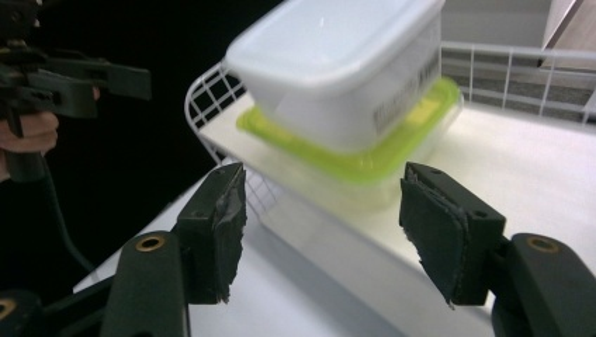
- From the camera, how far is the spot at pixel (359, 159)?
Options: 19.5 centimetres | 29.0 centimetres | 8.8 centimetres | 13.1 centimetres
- 19.5 centimetres
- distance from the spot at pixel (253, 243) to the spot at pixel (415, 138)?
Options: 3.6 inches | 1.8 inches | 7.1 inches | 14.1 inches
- 14.1 inches
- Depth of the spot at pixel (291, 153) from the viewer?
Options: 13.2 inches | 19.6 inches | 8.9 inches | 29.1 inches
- 8.9 inches
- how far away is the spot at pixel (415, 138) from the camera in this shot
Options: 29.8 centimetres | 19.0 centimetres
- 19.0 centimetres
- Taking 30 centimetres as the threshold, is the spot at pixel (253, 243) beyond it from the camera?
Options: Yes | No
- Yes
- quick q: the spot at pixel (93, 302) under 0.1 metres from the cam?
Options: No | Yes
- Yes
